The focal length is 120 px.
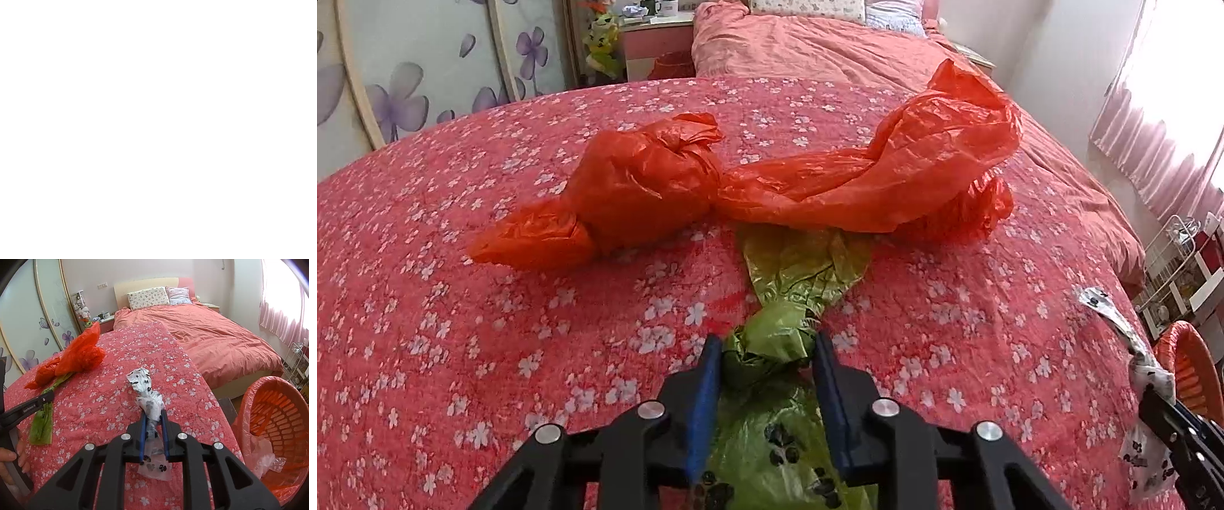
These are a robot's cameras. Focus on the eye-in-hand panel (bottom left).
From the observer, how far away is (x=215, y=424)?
5.02 inches

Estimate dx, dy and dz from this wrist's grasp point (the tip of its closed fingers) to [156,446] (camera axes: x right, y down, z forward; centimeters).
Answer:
(0.1, 2.1, -2.9)

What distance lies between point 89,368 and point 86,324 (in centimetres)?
219.5

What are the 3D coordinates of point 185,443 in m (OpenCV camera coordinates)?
(0.020, 0.037, 0.068)

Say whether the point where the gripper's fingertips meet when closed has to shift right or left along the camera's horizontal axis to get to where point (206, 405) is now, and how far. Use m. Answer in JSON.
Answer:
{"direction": "right", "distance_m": 0.069}

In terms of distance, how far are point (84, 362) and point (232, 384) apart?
2.541ft

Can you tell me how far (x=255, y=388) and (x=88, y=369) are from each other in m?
0.345

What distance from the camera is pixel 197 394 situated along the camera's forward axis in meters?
0.161

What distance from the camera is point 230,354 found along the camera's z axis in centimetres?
59.4

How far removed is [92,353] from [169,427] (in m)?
0.204

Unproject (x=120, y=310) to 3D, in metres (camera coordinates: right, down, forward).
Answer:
(-0.565, -1.250, 1.655)

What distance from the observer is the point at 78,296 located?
133.5 centimetres

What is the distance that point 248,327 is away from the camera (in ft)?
5.846

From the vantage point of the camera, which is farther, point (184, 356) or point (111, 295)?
point (111, 295)

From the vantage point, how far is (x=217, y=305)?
6.719 ft

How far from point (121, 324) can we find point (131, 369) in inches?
52.15

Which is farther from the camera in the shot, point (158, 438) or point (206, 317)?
point (206, 317)

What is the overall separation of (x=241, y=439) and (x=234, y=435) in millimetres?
22

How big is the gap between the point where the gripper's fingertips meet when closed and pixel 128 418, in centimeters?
4.0

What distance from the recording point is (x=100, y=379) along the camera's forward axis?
0.683ft

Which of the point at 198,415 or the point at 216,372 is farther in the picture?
the point at 216,372

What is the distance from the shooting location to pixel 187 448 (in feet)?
0.207

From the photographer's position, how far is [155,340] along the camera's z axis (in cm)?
27.9

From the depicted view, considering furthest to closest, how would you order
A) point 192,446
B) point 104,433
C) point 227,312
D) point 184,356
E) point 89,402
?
1. point 227,312
2. point 184,356
3. point 89,402
4. point 104,433
5. point 192,446

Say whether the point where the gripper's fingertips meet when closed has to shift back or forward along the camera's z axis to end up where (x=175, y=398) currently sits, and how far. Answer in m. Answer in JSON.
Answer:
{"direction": "forward", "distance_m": 0.031}

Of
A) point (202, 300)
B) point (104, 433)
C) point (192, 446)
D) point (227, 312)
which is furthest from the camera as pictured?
point (227, 312)

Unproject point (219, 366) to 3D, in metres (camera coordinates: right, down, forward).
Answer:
(0.339, -0.095, 0.547)
